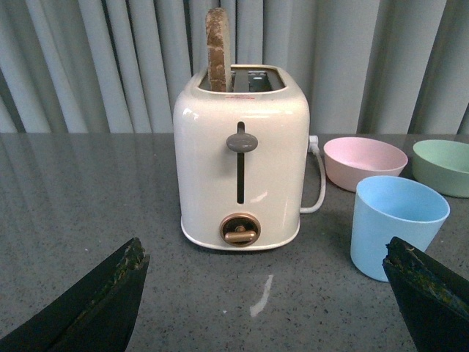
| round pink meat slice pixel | Not in view |
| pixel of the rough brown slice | (218, 48) |
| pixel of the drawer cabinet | Not in frame |
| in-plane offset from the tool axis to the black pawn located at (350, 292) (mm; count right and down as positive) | Can't see any black pawn |
